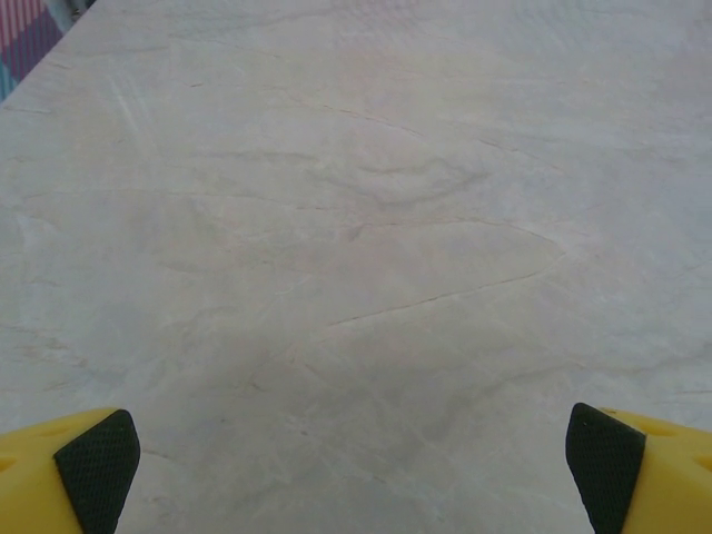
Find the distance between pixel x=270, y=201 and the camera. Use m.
Looks like 0.236 m.
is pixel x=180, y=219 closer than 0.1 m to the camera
No
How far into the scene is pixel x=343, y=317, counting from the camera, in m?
That's 0.193 m.
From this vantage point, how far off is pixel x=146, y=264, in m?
Estimated at 0.214 m.
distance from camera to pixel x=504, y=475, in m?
Maybe 0.154 m.
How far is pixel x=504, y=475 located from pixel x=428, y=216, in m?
It comes to 0.125 m.
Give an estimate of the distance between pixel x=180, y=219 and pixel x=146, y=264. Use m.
0.031 m or so.
